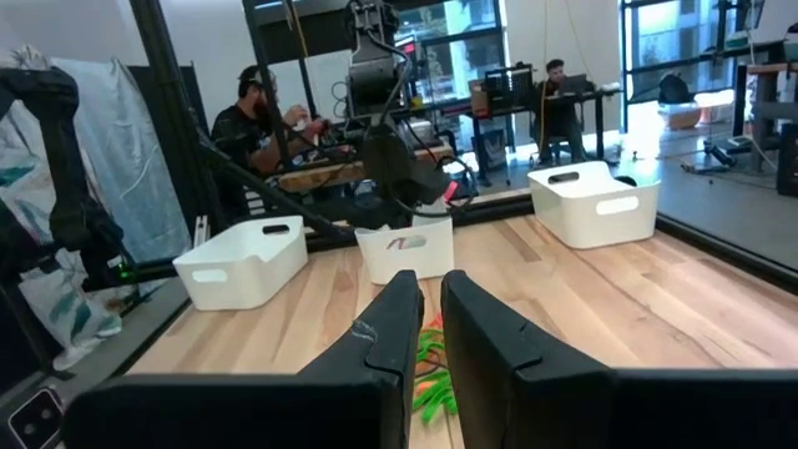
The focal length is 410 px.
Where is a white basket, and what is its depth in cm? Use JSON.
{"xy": [240, 267], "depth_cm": 56.7}
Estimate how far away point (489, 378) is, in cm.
7.0
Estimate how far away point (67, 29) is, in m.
2.690
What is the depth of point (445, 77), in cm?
383.0
